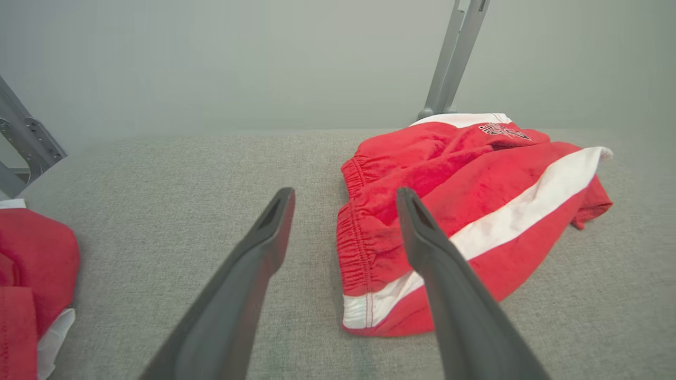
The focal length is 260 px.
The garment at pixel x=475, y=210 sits 22.0 cm from the camera.
